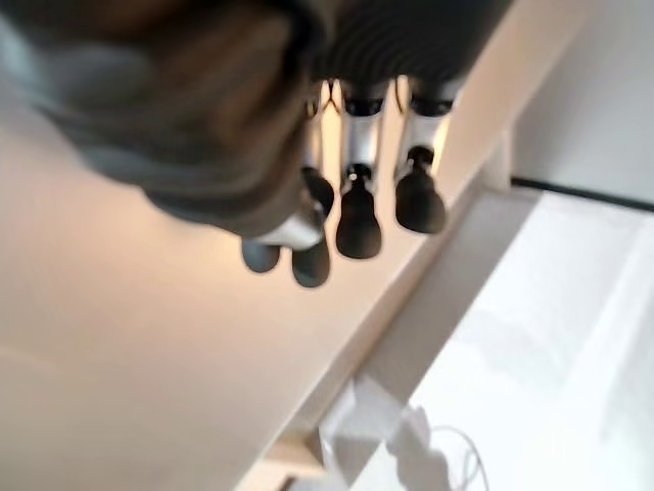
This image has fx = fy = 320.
Depth to the surface at (369, 161), please. Report lengths in cm. Reply in plain English.
Answer:
Maybe 12.8cm.
The surface at (145, 277) and the surface at (263, 236): which one is nearer to the camera? Reply in plain English.
Answer:
The surface at (263, 236) sits closer.
Can you tell how far the surface at (37, 50) is from the camera, in cm? Reply in plain English.
Answer:
I'd say 3.6cm.
Depth estimate for the surface at (419, 229), please. Report lengths in cm. Reply in plain English.
Answer:
Its depth is about 11.2cm.
please estimate depth for the surface at (296, 176)
Report lengths in cm. Reply in plain English.
Answer:
It's 7.2cm away.
Give the depth of the surface at (15, 280) relative to the camera. Report lengths in cm. Reply in plain English.
Answer:
Depth: 13.7cm.
what's the real distance the surface at (369, 161) to the surface at (296, 176)
Report lengths in cm. Reply in plain English.
Answer:
Roughly 6.5cm in a straight line.
